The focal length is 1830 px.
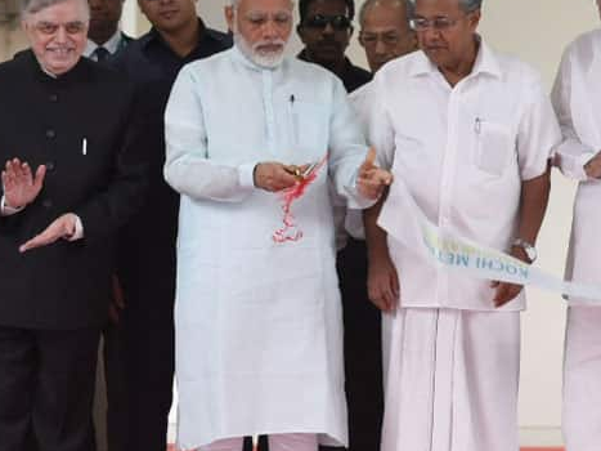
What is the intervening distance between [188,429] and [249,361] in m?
0.26

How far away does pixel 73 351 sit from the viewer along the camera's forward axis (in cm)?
525

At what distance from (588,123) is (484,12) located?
404 inches

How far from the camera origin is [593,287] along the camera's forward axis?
199 inches

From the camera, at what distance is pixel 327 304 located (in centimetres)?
520

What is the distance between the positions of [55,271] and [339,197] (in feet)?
2.77

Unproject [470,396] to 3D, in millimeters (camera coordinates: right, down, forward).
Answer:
(485, 487, 5219)

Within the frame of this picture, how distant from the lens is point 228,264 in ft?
16.8

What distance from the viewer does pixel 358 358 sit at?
5621 mm

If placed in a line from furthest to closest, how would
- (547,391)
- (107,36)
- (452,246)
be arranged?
1. (547,391)
2. (107,36)
3. (452,246)

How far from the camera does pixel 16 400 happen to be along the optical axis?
5246 mm

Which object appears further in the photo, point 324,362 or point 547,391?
point 547,391

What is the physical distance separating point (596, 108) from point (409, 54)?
23.0 inches

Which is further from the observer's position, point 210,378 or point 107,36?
point 107,36

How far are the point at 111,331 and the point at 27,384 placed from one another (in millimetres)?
477

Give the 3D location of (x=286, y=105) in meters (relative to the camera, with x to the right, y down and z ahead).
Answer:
(-0.04, -0.34, 5.22)

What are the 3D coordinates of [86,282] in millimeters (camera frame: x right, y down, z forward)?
(-606, 163, 5212)

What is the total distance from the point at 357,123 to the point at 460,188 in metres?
0.37

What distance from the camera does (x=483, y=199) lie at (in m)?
5.17

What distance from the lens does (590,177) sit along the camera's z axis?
204 inches

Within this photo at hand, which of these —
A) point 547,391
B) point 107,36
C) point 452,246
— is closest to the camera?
point 452,246

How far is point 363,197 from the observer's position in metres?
5.03

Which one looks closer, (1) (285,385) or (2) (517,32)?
(1) (285,385)
